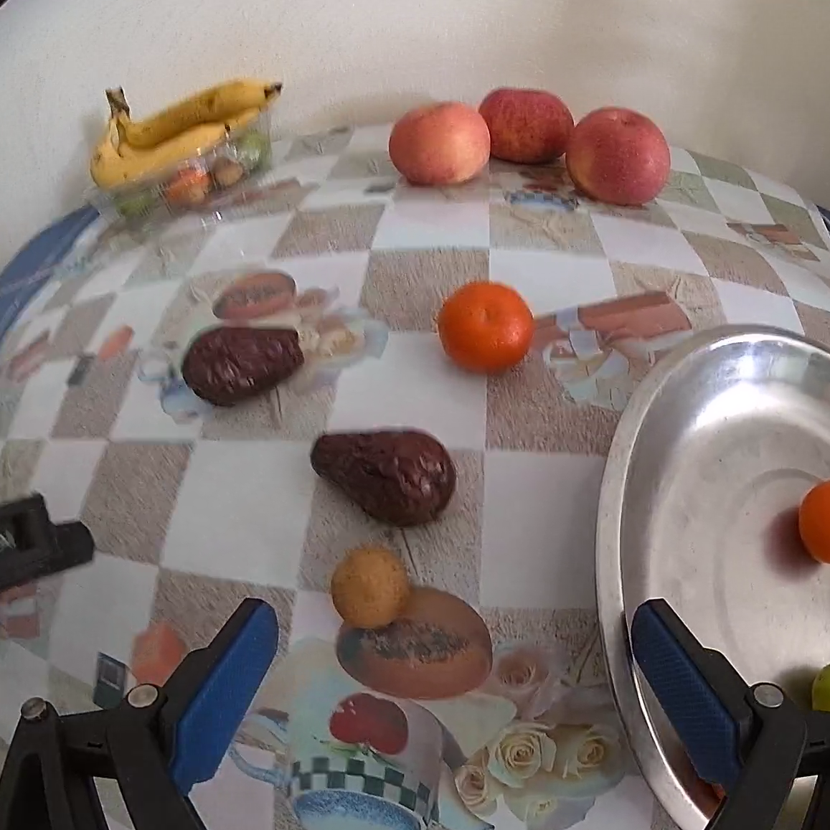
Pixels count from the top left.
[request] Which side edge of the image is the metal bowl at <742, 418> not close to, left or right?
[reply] Left.
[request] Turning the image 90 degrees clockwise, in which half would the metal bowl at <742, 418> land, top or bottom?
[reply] Bottom.
